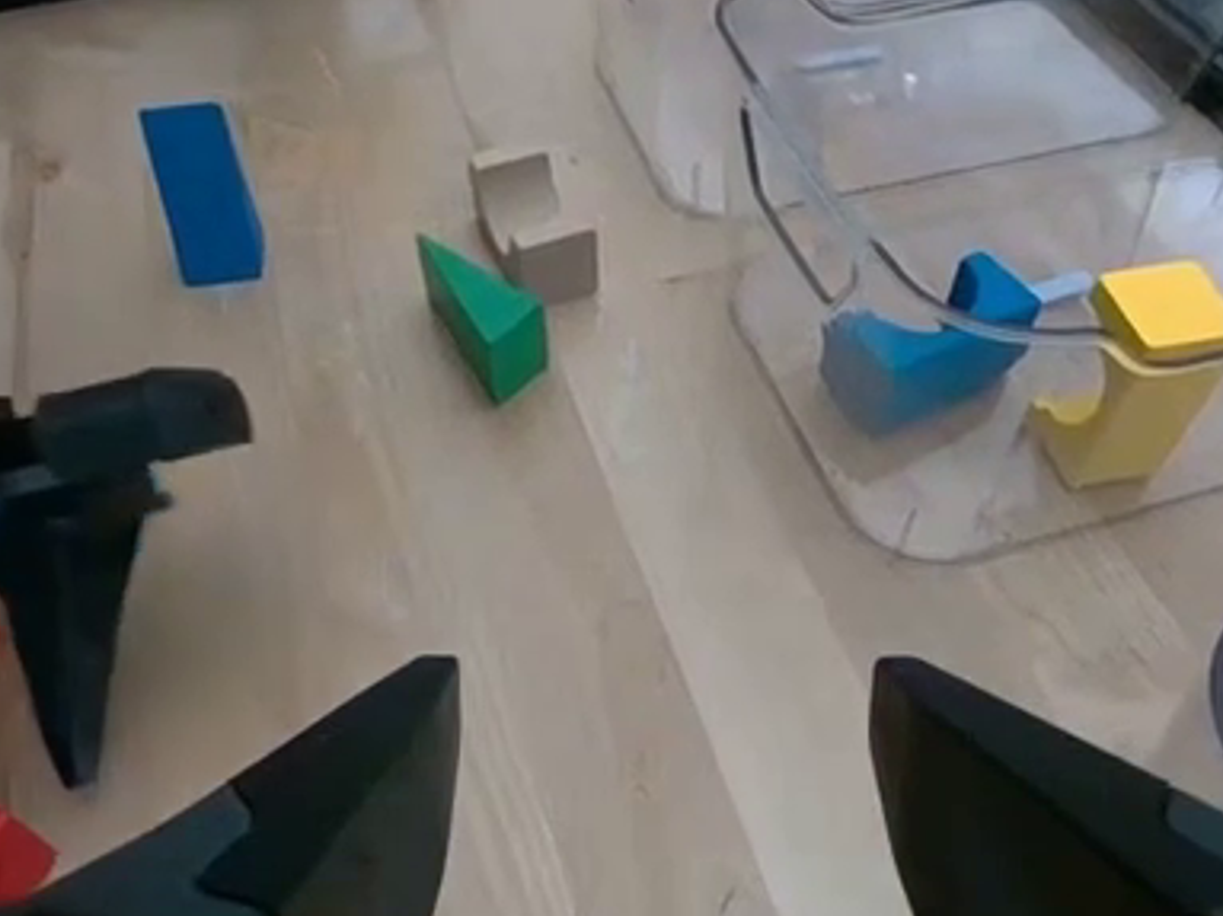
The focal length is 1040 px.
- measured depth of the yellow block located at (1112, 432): 31 cm
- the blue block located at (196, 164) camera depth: 38 cm
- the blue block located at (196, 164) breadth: 3 cm
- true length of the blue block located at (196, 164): 6 cm
